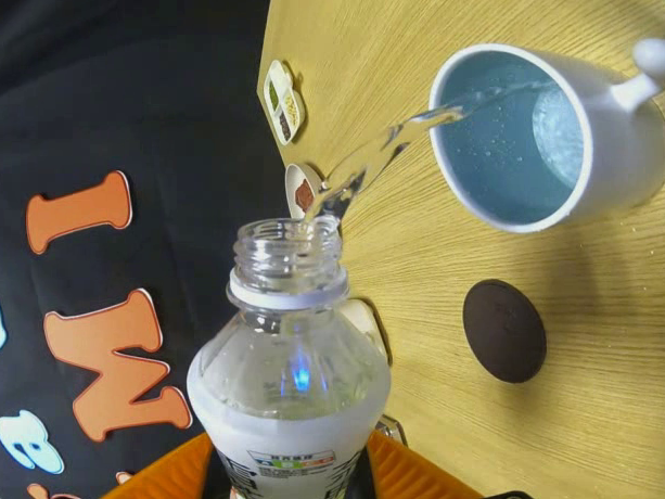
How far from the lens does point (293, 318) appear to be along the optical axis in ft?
0.28

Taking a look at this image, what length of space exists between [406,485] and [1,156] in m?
1.27

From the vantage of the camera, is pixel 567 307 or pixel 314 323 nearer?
pixel 314 323

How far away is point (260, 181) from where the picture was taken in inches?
32.83

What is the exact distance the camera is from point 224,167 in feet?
2.70

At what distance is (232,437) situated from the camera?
7.8 centimetres

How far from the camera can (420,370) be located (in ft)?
1.52

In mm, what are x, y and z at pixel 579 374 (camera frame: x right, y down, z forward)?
(210, 109, 224)

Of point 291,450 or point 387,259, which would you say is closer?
point 291,450

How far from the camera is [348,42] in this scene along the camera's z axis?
40.7 centimetres

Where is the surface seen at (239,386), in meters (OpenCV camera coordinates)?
(-0.023, 0.040, 0.083)

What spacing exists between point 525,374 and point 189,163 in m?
0.84

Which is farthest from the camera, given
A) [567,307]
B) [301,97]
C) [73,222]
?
[73,222]

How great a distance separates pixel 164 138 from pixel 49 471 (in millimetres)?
1106

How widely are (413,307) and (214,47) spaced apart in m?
1.04

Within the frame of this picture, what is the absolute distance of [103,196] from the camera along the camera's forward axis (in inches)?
29.29

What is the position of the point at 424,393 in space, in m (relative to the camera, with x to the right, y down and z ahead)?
(0.138, 0.230, 0.458)

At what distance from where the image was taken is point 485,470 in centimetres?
34.2

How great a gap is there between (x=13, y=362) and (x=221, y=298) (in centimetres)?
62.2

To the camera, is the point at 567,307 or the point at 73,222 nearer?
the point at 567,307

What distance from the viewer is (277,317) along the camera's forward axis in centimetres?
8.6

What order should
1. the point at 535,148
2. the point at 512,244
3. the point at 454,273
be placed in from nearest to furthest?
the point at 535,148 < the point at 512,244 < the point at 454,273

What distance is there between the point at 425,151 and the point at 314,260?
1.040 feet
